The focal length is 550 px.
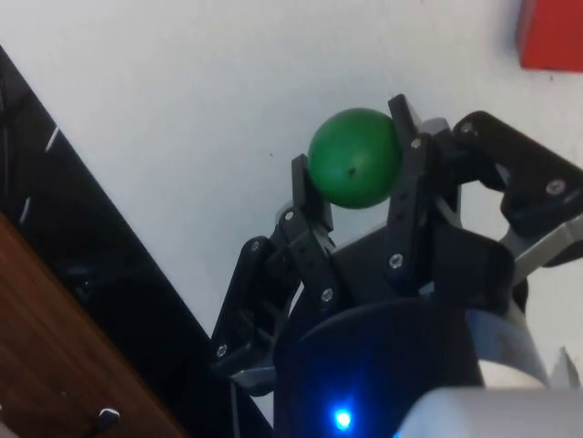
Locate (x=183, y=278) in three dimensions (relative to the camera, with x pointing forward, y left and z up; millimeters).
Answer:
(597, 118, -54)

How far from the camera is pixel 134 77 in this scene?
445 mm

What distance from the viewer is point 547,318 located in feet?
1.686

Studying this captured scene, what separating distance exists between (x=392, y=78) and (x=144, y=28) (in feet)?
0.613

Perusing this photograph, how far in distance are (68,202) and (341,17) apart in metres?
1.025

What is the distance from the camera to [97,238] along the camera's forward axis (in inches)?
52.27

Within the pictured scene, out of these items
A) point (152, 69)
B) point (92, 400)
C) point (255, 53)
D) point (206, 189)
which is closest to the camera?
point (255, 53)

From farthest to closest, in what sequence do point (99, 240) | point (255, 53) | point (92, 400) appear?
point (99, 240), point (92, 400), point (255, 53)

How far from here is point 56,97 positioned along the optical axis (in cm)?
47.6

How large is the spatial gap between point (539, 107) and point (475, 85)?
1.83 inches

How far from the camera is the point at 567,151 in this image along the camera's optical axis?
0.403 metres

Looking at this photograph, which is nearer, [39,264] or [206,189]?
[206,189]

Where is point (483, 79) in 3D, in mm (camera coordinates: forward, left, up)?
(382, -130, 102)

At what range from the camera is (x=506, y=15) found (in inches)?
13.88

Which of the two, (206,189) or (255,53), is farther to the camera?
(206,189)

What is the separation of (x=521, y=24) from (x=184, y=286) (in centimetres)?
41.6

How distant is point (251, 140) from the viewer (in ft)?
1.507

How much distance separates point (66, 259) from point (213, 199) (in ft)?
3.410

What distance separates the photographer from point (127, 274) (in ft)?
4.568

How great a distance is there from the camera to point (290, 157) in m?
0.461

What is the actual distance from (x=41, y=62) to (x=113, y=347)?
1.520 feet

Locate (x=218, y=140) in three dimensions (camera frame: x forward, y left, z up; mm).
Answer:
(466, 63, 75)

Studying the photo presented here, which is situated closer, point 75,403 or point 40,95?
point 40,95
